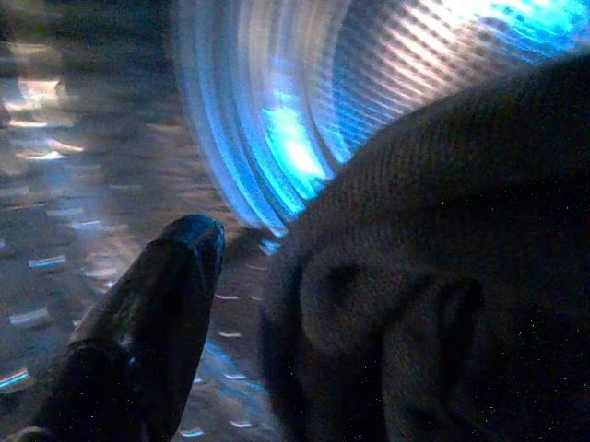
So how far away from us is point (377, 237) in this picture?
=> ~62 millimetres
Estimate how far from the lens point (445, 249) is.
=> ~61 millimetres
What's the straight distance from point (377, 237) over to point (347, 324)?
=> ~24 millimetres
